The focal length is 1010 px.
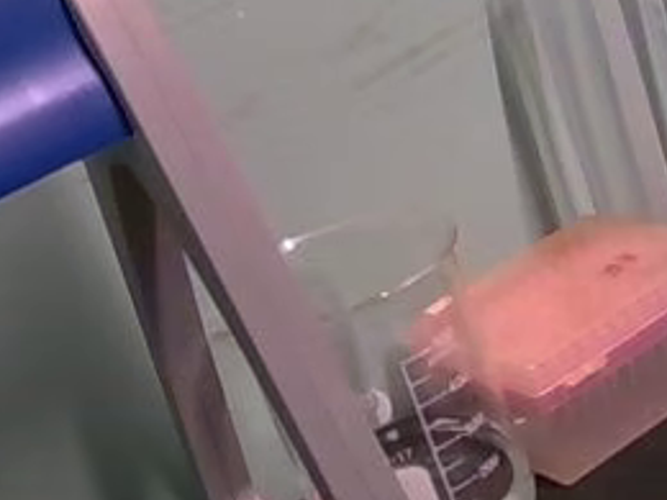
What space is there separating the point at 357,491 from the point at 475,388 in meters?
0.10

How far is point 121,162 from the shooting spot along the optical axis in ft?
1.21

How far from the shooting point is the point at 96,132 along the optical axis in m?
0.28

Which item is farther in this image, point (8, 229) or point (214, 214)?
point (8, 229)

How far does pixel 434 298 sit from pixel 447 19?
0.670ft

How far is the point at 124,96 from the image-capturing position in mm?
284

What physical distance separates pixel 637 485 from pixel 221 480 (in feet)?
0.54

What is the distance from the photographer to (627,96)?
55.9cm

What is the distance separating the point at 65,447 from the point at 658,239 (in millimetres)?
281

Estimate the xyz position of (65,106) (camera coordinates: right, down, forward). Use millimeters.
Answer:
(-76, -41, 278)

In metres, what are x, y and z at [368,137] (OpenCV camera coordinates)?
(0.016, -0.057, 0.518)

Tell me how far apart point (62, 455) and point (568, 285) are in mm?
237

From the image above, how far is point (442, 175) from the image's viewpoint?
54.3cm

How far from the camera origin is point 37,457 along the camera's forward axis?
0.44 m

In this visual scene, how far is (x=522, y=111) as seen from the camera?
0.56 metres

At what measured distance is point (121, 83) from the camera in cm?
28.3

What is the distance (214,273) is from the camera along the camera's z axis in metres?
0.30

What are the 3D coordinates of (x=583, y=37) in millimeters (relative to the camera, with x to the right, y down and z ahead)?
(128, -112, 553)

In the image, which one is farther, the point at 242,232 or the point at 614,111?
the point at 614,111

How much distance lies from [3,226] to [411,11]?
9.32 inches

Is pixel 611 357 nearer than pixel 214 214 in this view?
No
